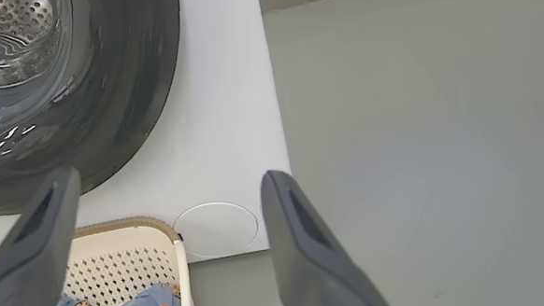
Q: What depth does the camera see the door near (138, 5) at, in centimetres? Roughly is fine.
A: 33
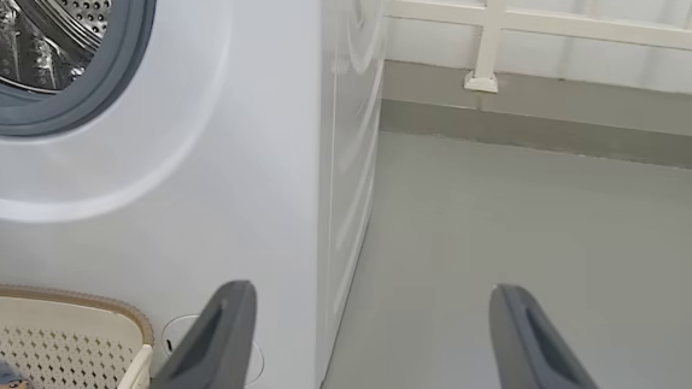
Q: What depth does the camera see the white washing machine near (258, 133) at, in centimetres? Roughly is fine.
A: 44
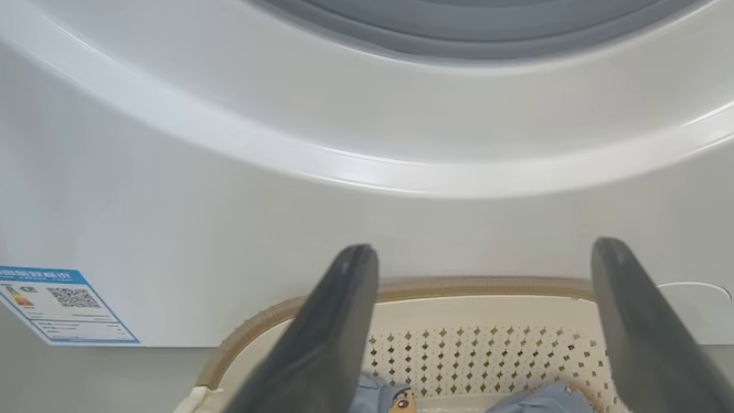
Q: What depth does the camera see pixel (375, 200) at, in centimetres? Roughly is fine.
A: 30
